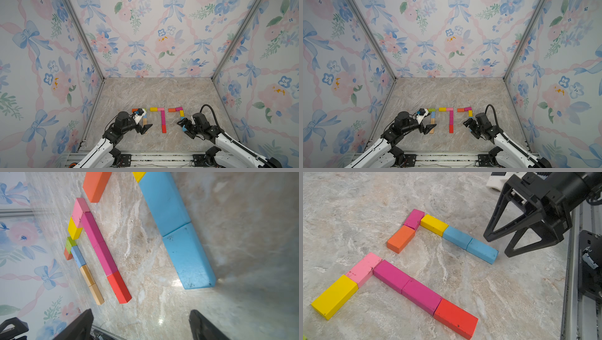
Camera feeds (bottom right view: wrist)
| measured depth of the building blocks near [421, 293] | 29 centimeters |
